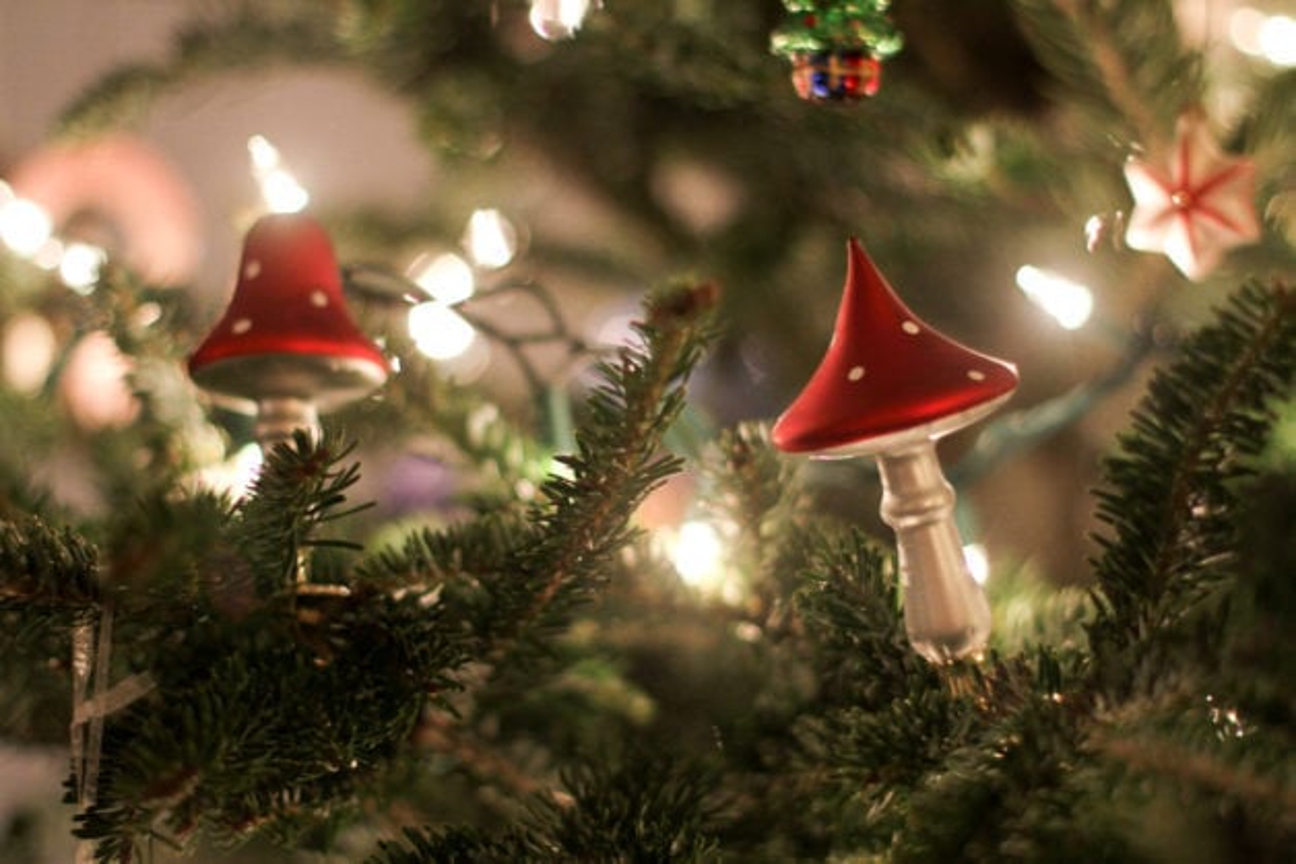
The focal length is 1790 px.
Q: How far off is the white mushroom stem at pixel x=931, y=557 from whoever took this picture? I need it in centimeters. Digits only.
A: 41.9
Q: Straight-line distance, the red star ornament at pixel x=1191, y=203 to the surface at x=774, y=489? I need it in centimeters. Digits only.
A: 13.3
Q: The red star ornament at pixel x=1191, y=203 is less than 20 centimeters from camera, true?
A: no
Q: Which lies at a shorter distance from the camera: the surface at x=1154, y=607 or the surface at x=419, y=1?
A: surface at x=1154, y=607
